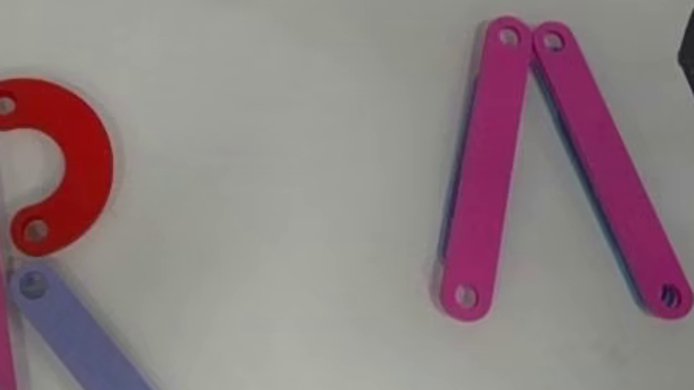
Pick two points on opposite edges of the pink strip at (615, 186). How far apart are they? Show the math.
Physical span ≈ 13.1 cm
Edges: (541, 24), (676, 318)
Span in pixels = sqrt((676 - 541)^2 + (318 - 24)^2) = 324 px
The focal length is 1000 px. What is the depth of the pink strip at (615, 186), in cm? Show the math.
Depth = focal length * physical span / span in pixels = 1000 * 13.1 / 324 = 40.4 cm
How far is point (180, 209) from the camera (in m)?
0.39
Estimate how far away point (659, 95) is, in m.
0.44
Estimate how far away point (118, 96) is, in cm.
40.1
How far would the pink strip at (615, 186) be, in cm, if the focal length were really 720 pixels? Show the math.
Depth = focal length * physical span / span in pixels = 720 * 13.1 / 324 = 29.1 cm
